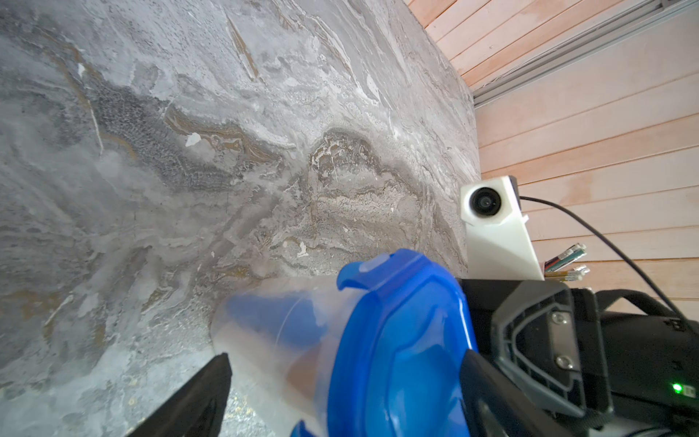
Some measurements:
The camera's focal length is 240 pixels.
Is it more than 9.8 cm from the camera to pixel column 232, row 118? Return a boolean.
true
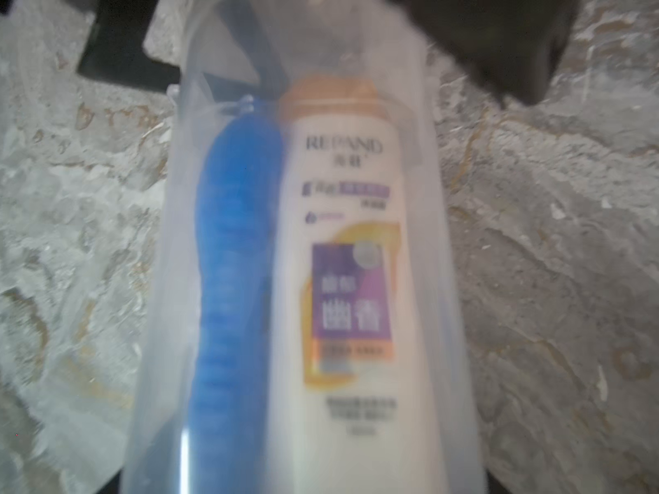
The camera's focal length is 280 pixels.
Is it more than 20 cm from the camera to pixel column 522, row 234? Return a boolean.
false
